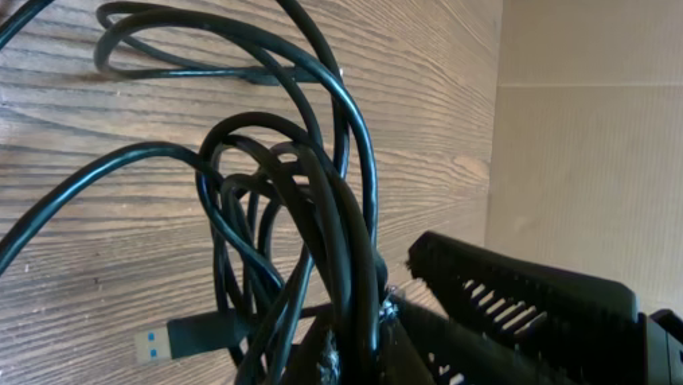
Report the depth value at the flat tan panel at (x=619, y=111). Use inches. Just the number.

30.2

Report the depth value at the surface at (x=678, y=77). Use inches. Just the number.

28.2

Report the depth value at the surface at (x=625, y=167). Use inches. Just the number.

30.2

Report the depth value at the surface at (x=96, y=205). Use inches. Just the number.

8.4

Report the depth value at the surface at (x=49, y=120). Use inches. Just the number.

7.6

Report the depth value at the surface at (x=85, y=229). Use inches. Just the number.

8.3

